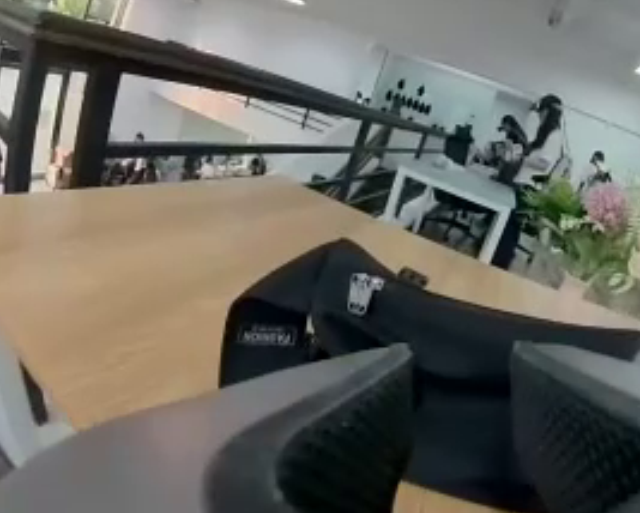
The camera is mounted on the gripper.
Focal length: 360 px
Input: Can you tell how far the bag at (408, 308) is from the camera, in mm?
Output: Estimated at 285mm.
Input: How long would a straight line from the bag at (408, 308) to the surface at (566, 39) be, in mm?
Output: I'd say 5803mm.
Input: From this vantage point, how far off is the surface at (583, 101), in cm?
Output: Depth: 388.2cm.
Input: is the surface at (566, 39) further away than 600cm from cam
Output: no
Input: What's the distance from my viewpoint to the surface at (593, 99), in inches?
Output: 149.4in.
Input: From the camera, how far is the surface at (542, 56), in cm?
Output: Estimated at 400.3cm.
